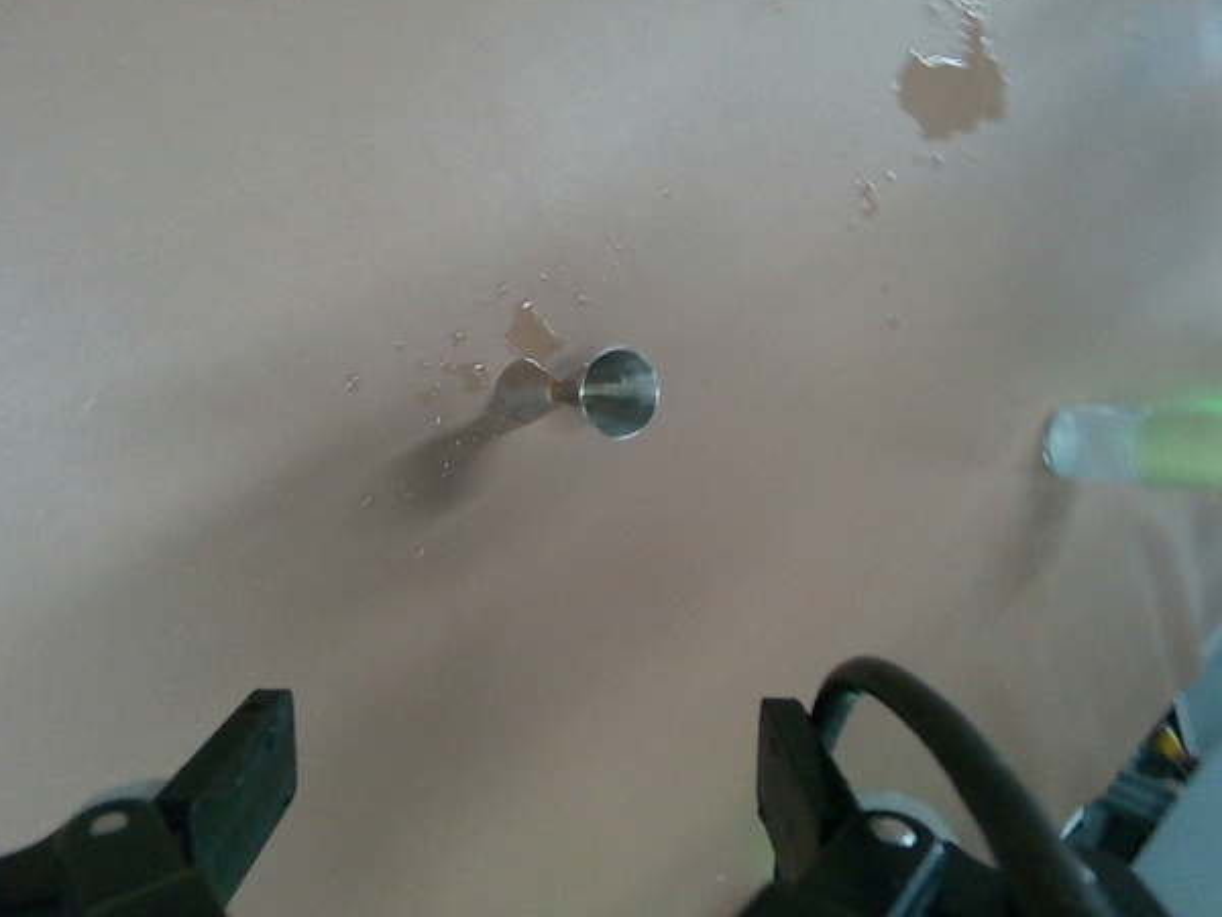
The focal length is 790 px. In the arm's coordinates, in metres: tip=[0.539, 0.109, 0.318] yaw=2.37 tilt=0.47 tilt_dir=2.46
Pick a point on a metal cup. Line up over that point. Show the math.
Metal cup: pixel (620, 394)
Going straight down, the gripper lands at: (304, 527)
Offset right in the image: about 0.152 m
Offset up in the image: about 0.071 m
Image right, in the arm's axes = (cos(yaw), sin(yaw)) = (cos(2.37), sin(2.37)) = (-0.717, 0.697)
Image up, in the arm's axes = (-sin(yaw), cos(yaw)) = (-0.697, -0.717)
Move = offset right * image right + offset up * image up = 0.152 * (-0.717, 0.697) + 0.071 * (-0.697, -0.717) = (-0.158, 0.055) m
New position = tip + move = (0.539, 0.109) + (-0.158, 0.055) = (0.381, 0.164) m
Distance to move = sqrt((-0.158)^2 + 0.055^2) = 0.167 m
Lined up before the move (within 0.02 m)? 0.167 >= 0.02, so no
